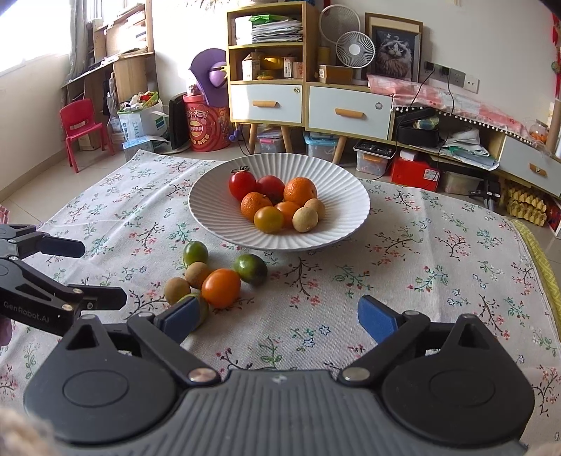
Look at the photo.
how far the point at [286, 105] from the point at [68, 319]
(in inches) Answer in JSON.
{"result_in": 45.9}
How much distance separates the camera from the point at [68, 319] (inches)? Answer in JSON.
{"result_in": 4.6}
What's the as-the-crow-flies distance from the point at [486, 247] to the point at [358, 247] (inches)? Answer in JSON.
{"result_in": 7.5}
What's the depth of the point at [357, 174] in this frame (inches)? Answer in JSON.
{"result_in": 45.4}
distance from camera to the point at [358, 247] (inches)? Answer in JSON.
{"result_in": 10.8}
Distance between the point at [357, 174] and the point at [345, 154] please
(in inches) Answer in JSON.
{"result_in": 4.9}
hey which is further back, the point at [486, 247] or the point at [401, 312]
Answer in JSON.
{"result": "point at [486, 247]"}
